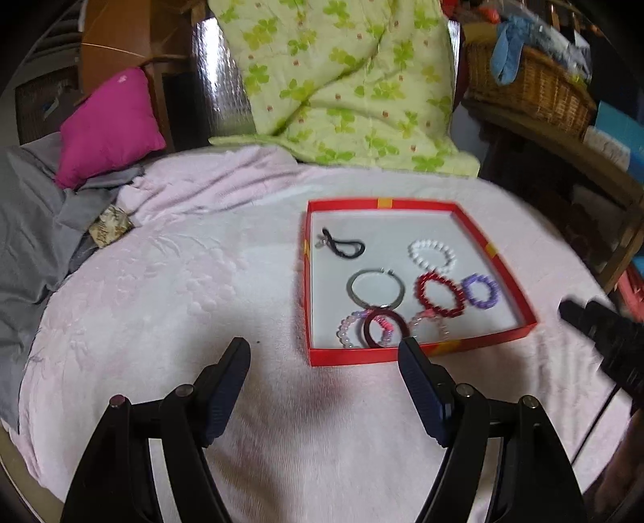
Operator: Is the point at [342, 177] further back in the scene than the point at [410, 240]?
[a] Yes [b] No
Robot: [a] Yes
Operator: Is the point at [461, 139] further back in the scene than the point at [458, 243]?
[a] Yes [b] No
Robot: [a] Yes
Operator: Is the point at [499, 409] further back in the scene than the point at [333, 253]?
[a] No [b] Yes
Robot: [a] No
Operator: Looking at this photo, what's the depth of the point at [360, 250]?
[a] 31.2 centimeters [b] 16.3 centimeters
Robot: [a] 31.2 centimeters
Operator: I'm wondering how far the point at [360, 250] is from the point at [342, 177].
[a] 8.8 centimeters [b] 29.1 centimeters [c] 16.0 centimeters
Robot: [b] 29.1 centimeters
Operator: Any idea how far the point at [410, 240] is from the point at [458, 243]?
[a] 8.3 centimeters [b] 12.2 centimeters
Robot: [a] 8.3 centimeters
